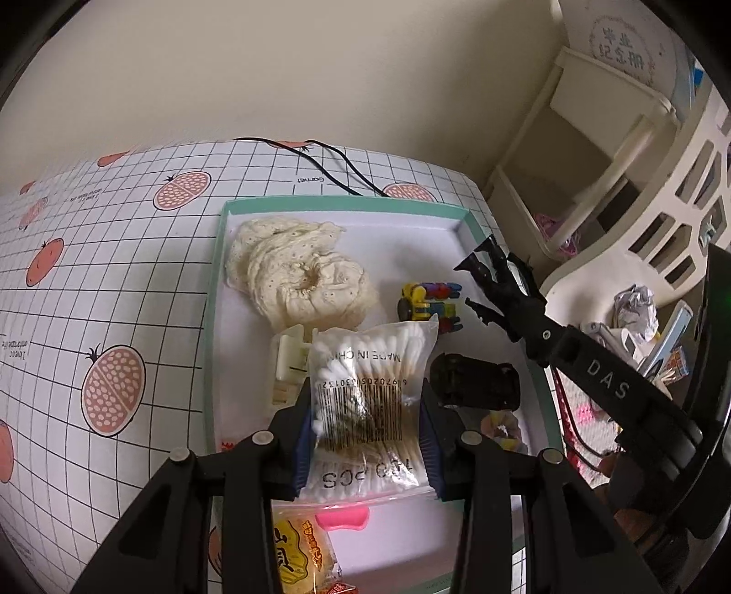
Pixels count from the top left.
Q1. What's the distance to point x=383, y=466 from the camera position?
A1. 9.5 cm

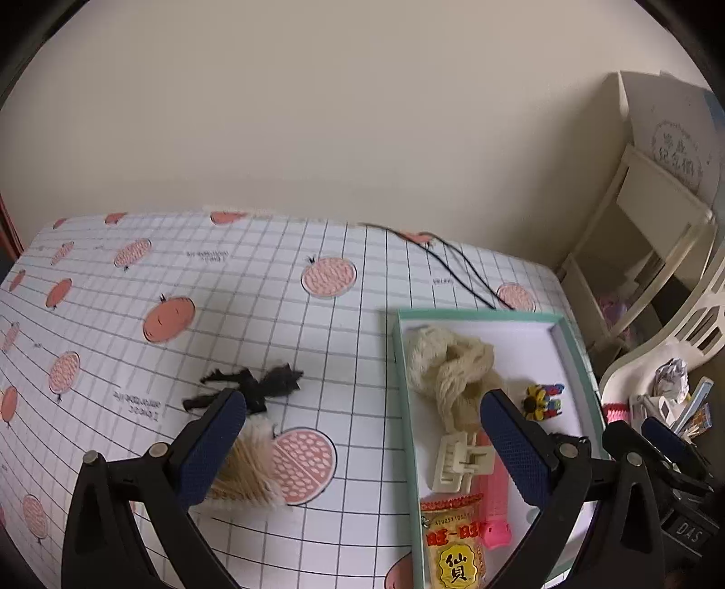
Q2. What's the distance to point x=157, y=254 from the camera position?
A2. 32.9 cm

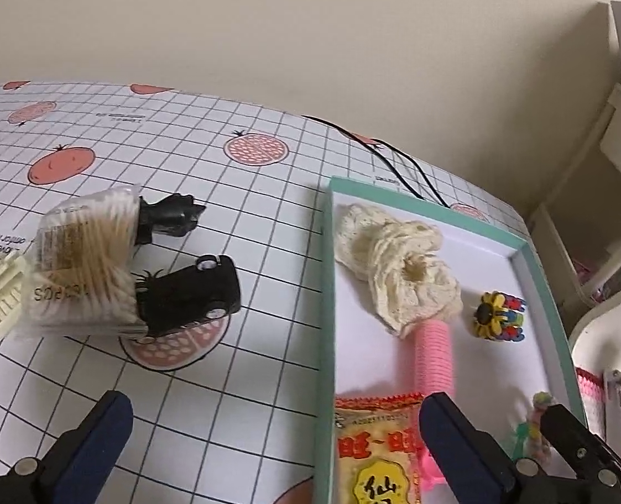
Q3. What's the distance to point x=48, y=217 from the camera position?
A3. 15.6 cm

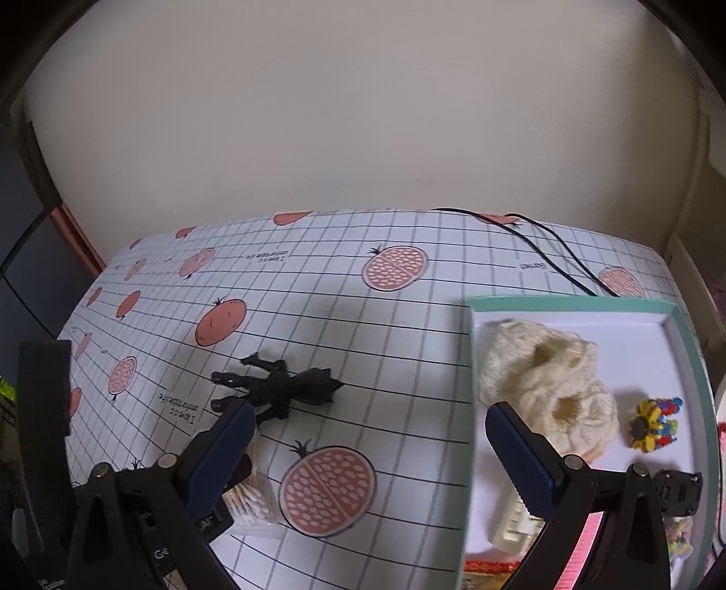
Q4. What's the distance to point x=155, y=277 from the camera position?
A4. 40.7 cm

